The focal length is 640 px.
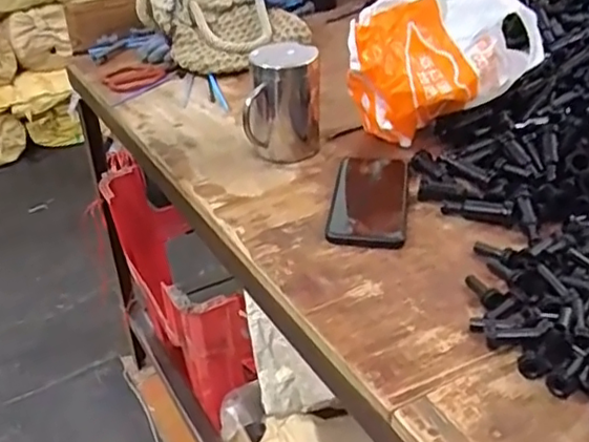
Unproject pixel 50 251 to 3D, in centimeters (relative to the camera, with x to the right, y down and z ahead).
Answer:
(-76.3, 9.6, 194.6)

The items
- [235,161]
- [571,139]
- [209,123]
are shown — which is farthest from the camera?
[209,123]

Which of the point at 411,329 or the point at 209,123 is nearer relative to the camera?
the point at 411,329

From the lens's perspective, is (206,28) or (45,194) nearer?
(206,28)

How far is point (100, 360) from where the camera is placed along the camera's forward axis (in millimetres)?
1449

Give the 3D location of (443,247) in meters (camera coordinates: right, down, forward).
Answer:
(0.137, 0.024, 0.610)

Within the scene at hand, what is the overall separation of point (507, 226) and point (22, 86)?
74.96 inches

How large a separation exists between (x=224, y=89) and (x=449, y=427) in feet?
2.121

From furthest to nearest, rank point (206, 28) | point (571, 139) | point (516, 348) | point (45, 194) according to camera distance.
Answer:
point (45, 194) > point (206, 28) > point (571, 139) > point (516, 348)

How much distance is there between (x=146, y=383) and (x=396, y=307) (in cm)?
101.3

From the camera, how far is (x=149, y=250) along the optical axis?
4.132 ft

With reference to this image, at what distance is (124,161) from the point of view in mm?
1200

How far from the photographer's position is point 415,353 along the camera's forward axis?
498mm

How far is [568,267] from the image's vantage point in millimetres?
553

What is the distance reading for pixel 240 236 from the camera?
0.630 meters

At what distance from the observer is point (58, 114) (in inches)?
85.28

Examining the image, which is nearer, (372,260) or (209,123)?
(372,260)

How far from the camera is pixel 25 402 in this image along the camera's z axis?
1.357 meters

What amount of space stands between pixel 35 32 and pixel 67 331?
1.074m

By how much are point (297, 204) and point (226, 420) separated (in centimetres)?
53.1

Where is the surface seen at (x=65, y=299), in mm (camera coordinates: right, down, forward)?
(-607, 209, 1651)

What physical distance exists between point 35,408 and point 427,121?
1.057 m

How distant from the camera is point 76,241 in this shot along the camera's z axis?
1.935 meters
